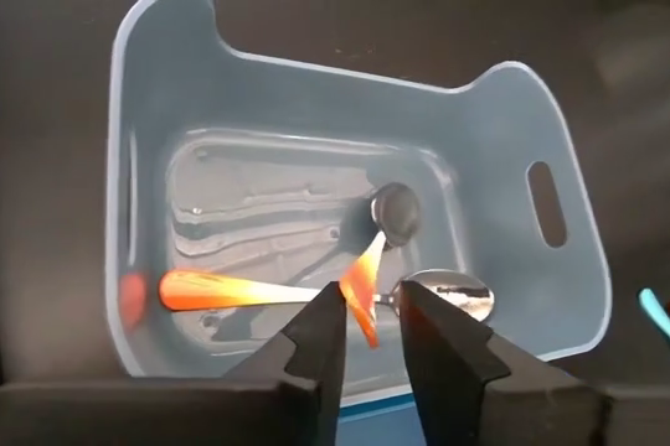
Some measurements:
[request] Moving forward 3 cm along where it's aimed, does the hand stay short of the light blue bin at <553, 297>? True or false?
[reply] true
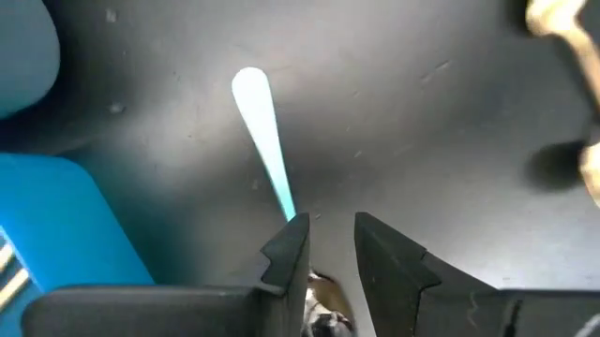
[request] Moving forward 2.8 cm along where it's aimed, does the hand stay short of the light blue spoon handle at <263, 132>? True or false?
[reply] true
